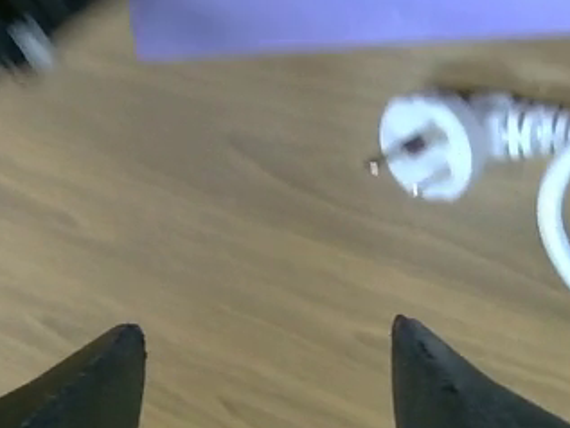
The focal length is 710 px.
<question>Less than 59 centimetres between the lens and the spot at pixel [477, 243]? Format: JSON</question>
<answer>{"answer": true}</answer>
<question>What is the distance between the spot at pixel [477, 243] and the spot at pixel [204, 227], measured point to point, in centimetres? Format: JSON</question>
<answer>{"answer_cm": 11.9}</answer>
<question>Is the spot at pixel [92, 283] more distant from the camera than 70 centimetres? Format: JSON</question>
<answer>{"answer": false}</answer>
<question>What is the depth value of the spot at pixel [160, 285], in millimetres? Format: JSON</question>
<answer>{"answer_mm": 338}</answer>
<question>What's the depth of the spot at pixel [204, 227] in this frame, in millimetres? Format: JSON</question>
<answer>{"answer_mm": 311}</answer>
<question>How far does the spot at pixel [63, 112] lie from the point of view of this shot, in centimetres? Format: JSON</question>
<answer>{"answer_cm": 32.6}</answer>
